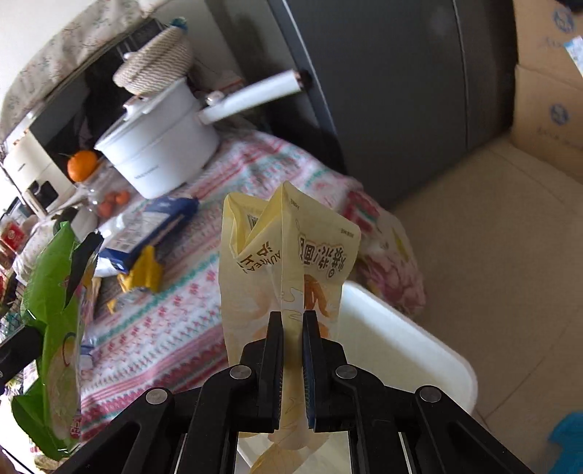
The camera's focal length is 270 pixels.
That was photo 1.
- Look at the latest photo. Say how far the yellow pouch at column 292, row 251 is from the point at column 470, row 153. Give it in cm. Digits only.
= 90
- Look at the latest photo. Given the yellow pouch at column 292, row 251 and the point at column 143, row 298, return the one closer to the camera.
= yellow pouch at column 292, row 251
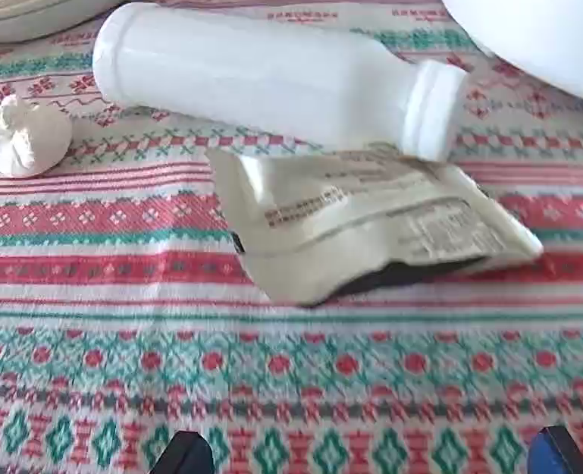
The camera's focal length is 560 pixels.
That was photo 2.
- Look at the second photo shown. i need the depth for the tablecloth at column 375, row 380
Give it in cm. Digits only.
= 17
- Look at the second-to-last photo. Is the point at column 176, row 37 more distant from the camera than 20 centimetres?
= Yes
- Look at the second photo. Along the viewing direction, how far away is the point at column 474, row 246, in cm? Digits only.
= 18
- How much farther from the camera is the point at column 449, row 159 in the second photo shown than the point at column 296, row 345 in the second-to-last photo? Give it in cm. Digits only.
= 14
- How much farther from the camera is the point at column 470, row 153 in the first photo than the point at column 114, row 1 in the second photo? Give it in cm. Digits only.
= 37
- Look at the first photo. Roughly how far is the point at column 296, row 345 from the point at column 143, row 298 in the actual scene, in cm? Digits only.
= 35
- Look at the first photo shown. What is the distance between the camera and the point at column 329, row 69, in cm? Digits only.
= 39
